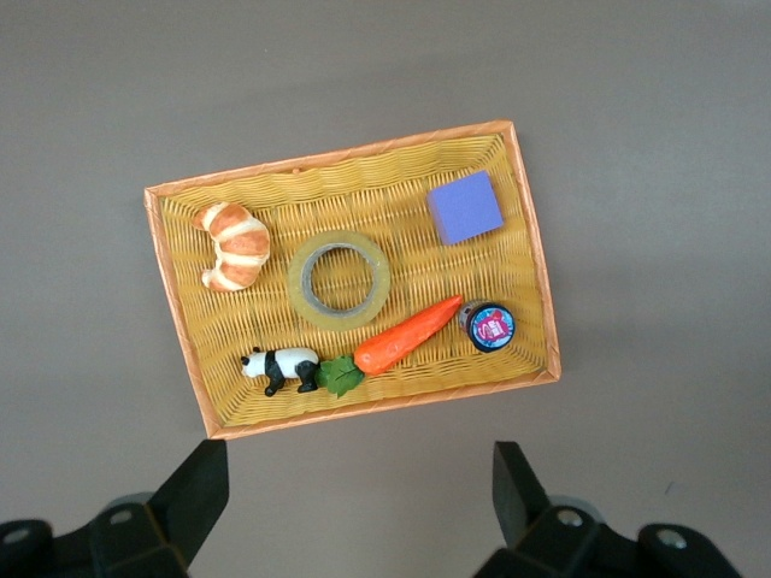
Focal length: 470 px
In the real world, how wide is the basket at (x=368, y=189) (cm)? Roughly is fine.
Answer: 28 centimeters.
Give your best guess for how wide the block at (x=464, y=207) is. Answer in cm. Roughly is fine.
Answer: 7 centimeters.
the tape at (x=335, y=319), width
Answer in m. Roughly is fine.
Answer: 0.11 meters.
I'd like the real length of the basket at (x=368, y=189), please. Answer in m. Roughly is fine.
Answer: 0.40 meters.
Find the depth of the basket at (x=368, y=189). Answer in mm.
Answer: 544 millimeters.
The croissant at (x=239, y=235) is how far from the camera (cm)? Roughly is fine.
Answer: 50 centimeters.
